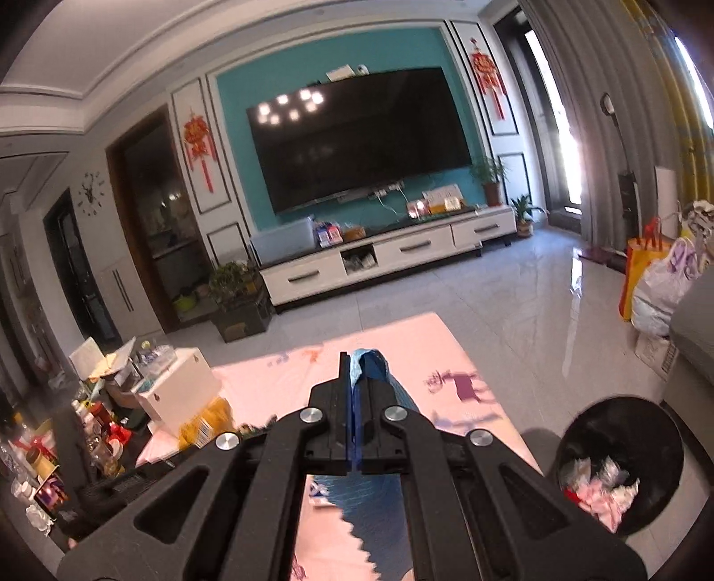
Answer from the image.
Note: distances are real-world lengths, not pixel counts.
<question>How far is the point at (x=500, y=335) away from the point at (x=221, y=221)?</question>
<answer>2.20m</answer>
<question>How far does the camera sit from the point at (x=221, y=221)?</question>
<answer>2.11m</answer>
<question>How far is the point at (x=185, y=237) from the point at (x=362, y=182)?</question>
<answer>2.00m</answer>
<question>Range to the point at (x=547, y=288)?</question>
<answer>1.31m</answer>
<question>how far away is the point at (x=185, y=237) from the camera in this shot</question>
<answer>2.57m</answer>
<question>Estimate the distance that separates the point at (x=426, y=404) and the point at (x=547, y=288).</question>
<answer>1.37m</answer>
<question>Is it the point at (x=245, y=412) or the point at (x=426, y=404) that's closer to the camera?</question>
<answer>The point at (x=426, y=404)</answer>
